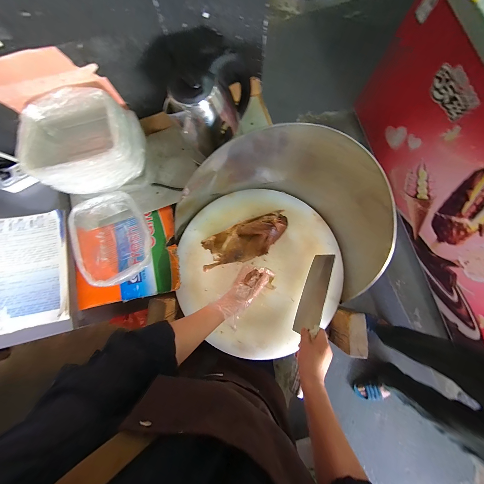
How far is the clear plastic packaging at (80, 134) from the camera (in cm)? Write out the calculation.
Edges: (17, 140), (145, 140)
Physical span ≈ 30.9 cm
Span in pixels = 145 - 17 = 128 px
Focal length ≈ 220 px
Depth = focal length * physical span / span in pixels = 220 * 30.9 / 128 = 53.1 cm
